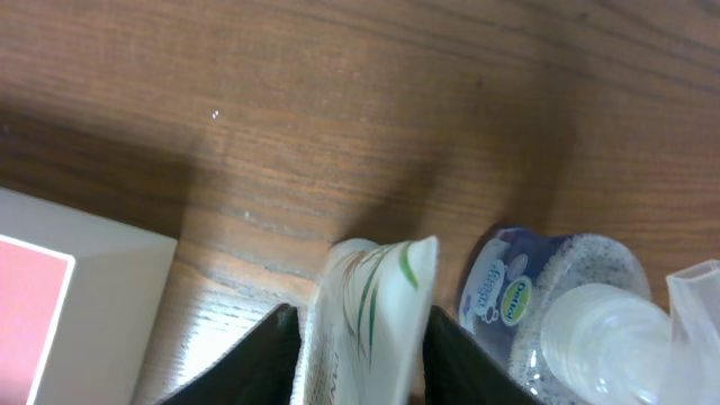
The point at (515, 28) is at a depth of 251 millimeters.
The point at (322, 246) has a depth from the camera of 248 millimeters.
Measured from the camera, the point at (669, 71) is 251 millimeters away.
The photo places the point at (437, 36) at a depth of 252 millimeters.
Taking depth into account, the point at (110, 381) and the point at (271, 307) are 99 millimeters apart.
In terms of distance to the camera, between the point at (110, 381) and the point at (581, 89) the larger belongs to the point at (581, 89).
In the real scene, the point at (669, 71) and the point at (322, 246) are separated by 270 millimeters, point to point.
